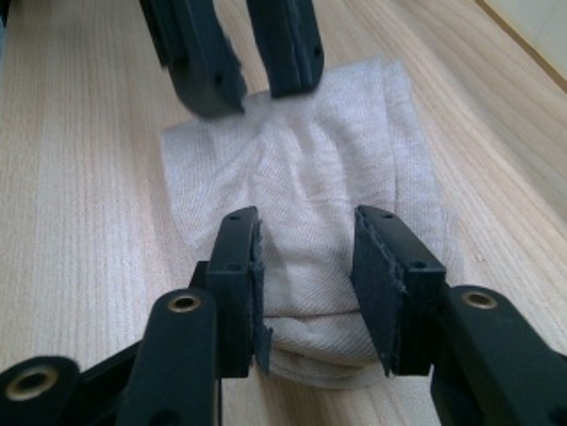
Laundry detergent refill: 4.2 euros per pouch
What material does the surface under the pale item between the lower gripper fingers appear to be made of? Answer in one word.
Wood
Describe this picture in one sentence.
Dark gripper fingers reach in from the top and bottom around a folded, pale ribbed cloth lying on a light wood-grain surface.
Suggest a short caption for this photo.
Grippers handling a folded pale cloth
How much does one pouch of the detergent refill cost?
4.2 euros
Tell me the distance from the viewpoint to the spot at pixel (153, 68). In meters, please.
0.176 m
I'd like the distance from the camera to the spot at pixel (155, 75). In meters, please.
0.173 m
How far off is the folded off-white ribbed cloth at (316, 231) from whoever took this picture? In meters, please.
0.097 m
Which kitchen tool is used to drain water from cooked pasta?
A colander
